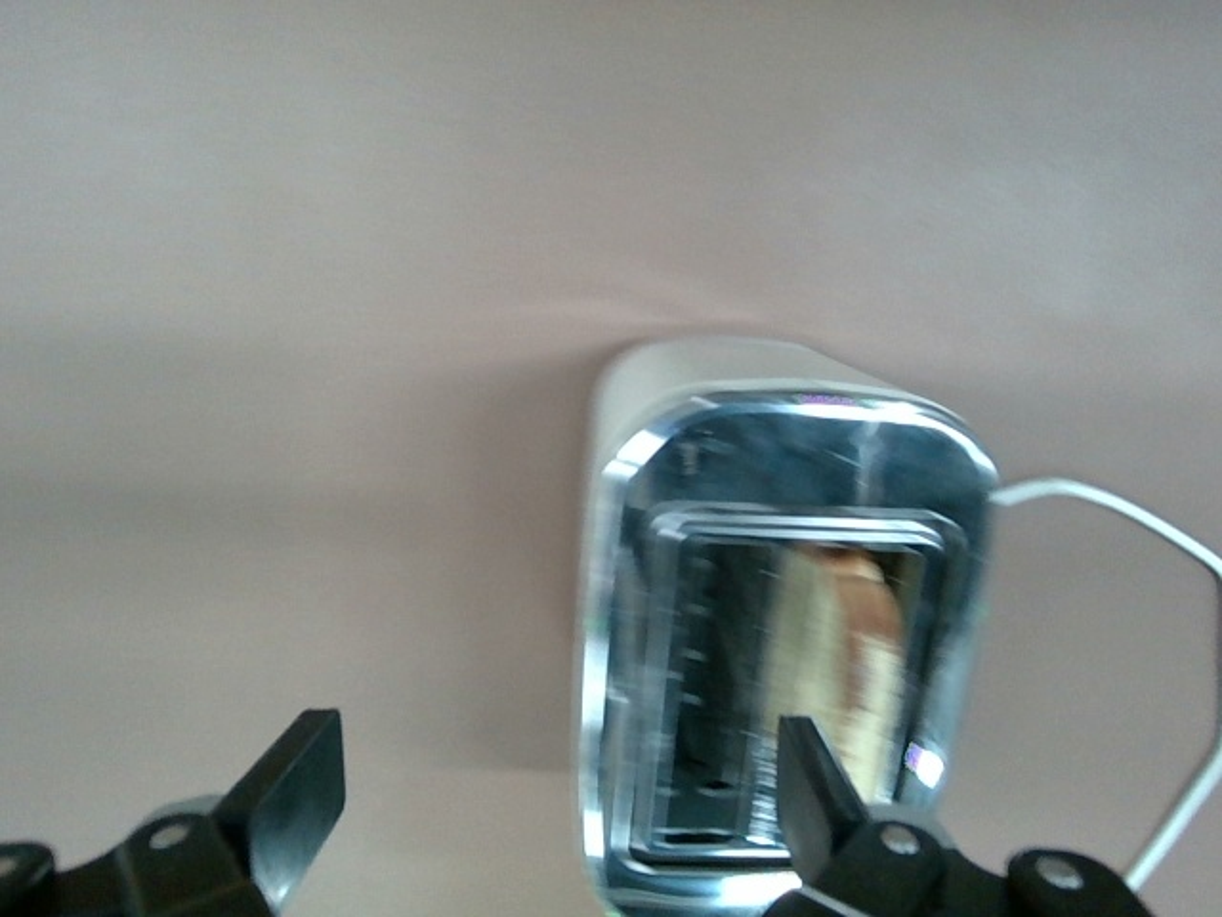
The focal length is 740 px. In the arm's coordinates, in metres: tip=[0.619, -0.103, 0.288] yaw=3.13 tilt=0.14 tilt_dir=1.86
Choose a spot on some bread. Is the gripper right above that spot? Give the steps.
Bread: at (854, 640)
Where the gripper would land: (571, 441)
Gap right in the picture ≈ 0.102 m
Gap up in the picture ≈ -0.034 m
Picture right, in the arm's axes = (cos(yaw), sin(yaw)) = (cos(3.13), sin(3.13)) = (-1.000, 0.012)
Picture up, in the arm's axes = (-sin(yaw), cos(yaw)) = (-0.012, -1.000)
Move = gap right × picture right + gap up × picture up = 0.102 × (-1.000, 0.012) + (-0.034) × (-0.012, -1.000) = (-0.102, 0.035) m
Goal = tip + move = (0.619, -0.103) + (-0.102, 0.035) = (0.517, -0.068) m
Length of the move = √((-0.102)² + 0.035²) = 0.108 m
Lined up (within 0.02 m)? 0.108 ≥ 0.02, so no
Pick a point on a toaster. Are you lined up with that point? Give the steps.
Toaster: at (793, 633)
Where the gripper would land: (571, 441)
Gap right in the picture ≈ 0.083 m
Gap up in the picture ≈ -0.036 m
Picture right, in the arm's axes = (cos(yaw), sin(yaw)) = (cos(3.13), sin(3.13)) = (-1.000, 0.012)
Picture up, in the arm's axes = (-sin(yaw), cos(yaw)) = (-0.012, -1.000)
Move = gap right × picture right + gap up × picture up = 0.083 × (-1.000, 0.012) + (-0.036) × (-0.012, -1.000) = (-0.083, 0.037) m
Goal = tip + move = (0.619, -0.103) + (-0.083, 0.037) = (0.536, -0.066) m
Length of the move = √((-0.083)² + 0.037²) = 0.091 m
Lined up (within 0.02 m)? 0.091 ≥ 0.02, so no
